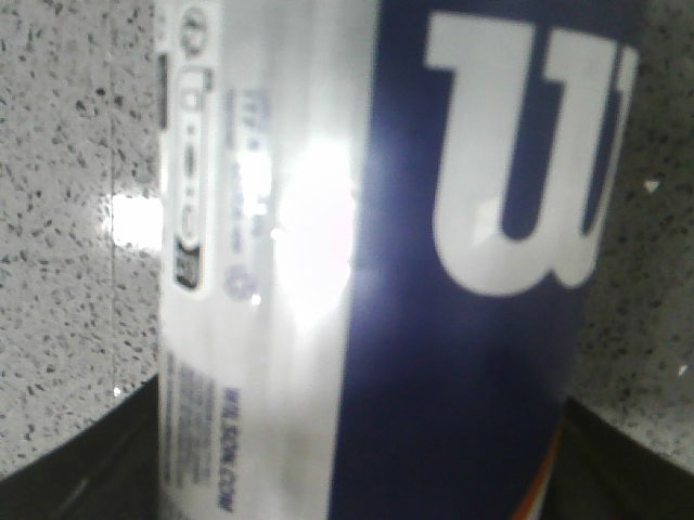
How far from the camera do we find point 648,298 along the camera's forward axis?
0.440ft

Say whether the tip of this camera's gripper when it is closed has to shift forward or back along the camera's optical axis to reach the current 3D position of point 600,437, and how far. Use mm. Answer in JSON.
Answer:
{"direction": "back", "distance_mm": 42}

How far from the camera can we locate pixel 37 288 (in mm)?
151

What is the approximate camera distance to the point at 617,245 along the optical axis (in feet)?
0.432

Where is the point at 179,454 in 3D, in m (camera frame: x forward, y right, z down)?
(0.069, -0.021, 0.027)

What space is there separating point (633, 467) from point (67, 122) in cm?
14.2

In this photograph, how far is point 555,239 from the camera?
0.062 metres

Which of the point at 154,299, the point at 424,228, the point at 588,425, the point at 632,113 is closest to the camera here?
the point at 424,228

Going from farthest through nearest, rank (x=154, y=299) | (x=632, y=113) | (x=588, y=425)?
(x=154, y=299) > (x=632, y=113) > (x=588, y=425)

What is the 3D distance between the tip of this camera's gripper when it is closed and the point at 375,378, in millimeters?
60

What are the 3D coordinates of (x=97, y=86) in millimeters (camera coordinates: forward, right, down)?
(136, -62, -41)

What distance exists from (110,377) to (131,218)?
4.9 centimetres

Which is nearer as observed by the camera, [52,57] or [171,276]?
[171,276]

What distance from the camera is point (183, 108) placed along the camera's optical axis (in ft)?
0.203

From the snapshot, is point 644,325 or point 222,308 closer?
point 222,308

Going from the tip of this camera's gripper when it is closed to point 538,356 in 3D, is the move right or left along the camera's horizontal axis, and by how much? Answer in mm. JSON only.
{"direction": "right", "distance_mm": 21}

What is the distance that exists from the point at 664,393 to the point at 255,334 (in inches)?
4.93

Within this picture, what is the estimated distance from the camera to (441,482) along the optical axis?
0.064 meters

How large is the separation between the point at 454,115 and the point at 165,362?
1.89 inches

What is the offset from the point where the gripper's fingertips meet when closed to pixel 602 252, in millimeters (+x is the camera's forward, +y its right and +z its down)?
(16, 61, -31)

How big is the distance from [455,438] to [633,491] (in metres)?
0.023

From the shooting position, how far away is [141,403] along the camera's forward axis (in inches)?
3.14

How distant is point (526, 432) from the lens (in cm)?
6.8

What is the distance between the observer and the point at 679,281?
13.2cm

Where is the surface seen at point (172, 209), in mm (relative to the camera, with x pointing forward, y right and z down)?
(66, -21, -5)

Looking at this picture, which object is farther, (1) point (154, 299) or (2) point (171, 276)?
(1) point (154, 299)

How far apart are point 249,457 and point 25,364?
125 millimetres
